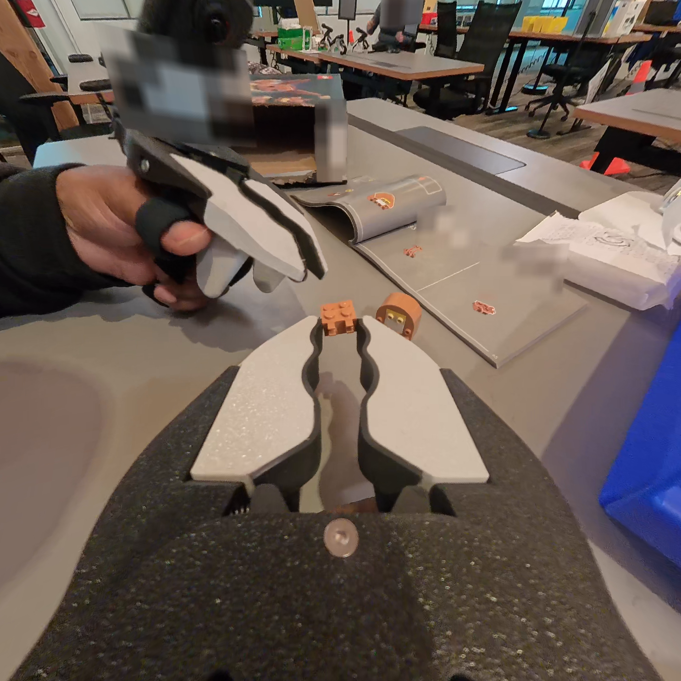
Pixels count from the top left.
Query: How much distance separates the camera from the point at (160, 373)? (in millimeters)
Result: 208 mm
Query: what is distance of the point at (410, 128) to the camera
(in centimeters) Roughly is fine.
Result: 60 cm
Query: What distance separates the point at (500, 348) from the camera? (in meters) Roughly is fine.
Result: 0.22 m
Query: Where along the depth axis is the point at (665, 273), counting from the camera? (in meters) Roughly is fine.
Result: 0.23 m
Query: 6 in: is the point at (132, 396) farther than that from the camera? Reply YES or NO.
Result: YES
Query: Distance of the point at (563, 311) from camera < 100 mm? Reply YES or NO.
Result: NO
